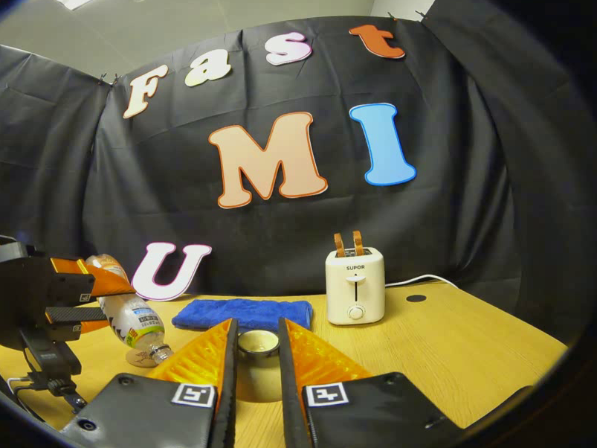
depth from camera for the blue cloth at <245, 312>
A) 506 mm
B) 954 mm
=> A)
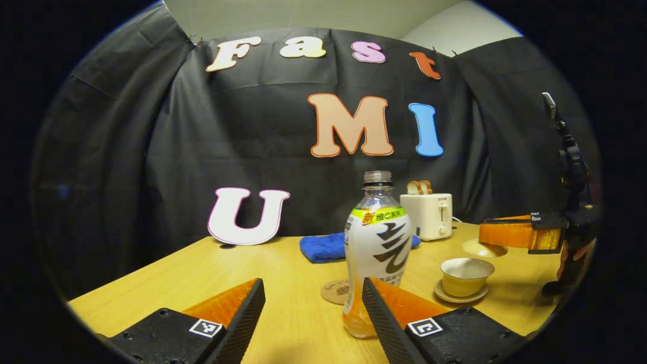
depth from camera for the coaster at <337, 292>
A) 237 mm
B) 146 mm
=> A)
